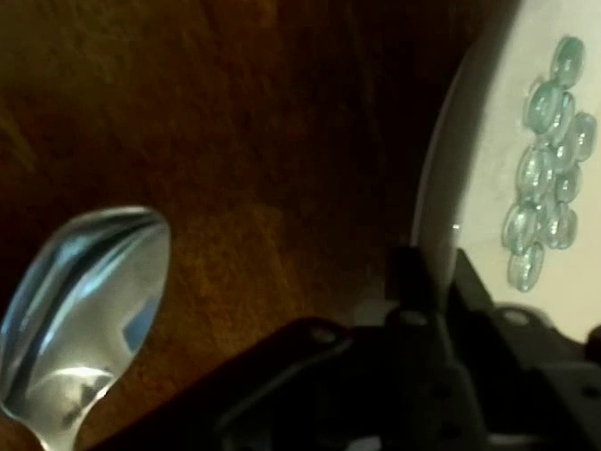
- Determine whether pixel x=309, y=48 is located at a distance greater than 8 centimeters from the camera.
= Yes.
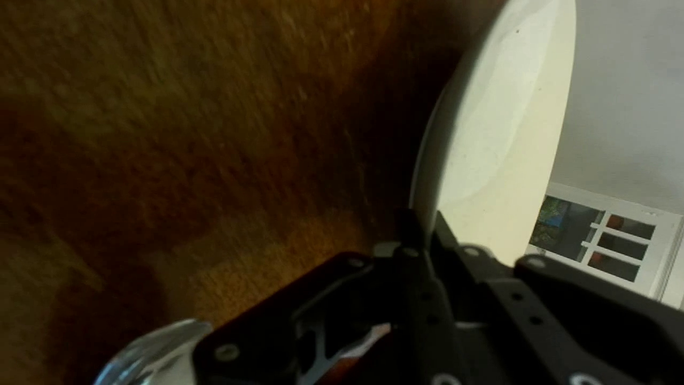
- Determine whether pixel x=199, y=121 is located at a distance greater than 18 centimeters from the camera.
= No.
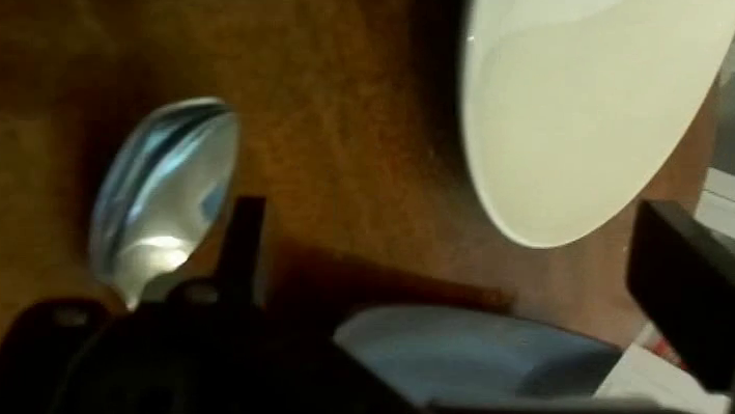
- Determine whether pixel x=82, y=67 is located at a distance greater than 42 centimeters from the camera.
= No.
